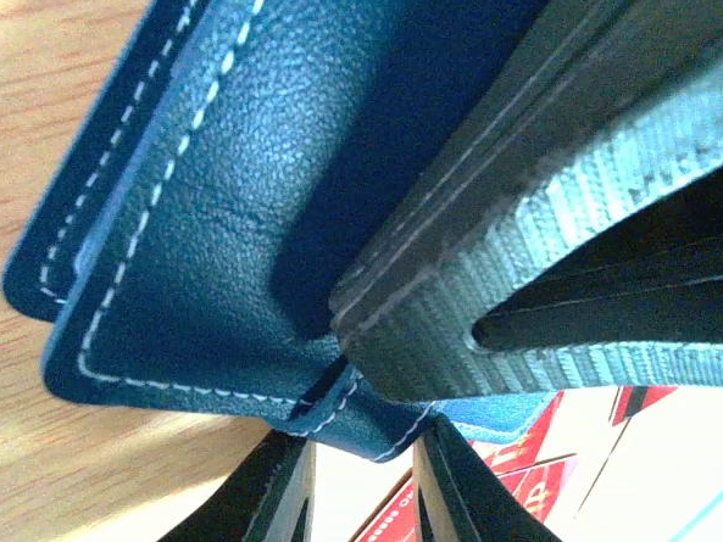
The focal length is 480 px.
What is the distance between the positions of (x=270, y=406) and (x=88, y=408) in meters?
0.027

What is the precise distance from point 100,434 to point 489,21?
0.269 ft

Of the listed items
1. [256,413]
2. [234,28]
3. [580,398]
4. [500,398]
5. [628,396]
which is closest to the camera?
[234,28]

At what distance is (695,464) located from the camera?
0.284 metres

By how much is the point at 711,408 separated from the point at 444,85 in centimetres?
27.0

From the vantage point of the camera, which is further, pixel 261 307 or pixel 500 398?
pixel 500 398

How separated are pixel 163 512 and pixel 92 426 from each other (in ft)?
0.084

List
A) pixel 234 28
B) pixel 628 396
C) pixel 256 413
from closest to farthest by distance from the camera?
1. pixel 234 28
2. pixel 256 413
3. pixel 628 396

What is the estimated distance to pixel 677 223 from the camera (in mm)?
68

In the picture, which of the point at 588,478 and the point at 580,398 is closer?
the point at 580,398

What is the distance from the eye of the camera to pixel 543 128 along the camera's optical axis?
0.151 ft

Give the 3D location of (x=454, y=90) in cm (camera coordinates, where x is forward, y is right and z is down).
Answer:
(6.3, 1.2, -2.4)

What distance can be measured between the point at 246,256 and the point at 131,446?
0.043 metres

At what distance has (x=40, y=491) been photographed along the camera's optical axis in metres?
0.072

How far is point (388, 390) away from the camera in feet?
0.206

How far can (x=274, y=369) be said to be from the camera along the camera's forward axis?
0.222ft

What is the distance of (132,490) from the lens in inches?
3.19

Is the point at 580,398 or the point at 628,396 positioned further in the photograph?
the point at 628,396

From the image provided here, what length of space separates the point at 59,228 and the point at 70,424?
0.108 feet

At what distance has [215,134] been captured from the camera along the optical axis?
5.1cm

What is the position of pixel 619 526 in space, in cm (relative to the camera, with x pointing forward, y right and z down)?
(25.8, 14.0, 13.9)

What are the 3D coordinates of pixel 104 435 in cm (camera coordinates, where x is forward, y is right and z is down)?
(7.4, -4.0, 2.6)

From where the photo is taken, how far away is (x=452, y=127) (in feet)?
0.214
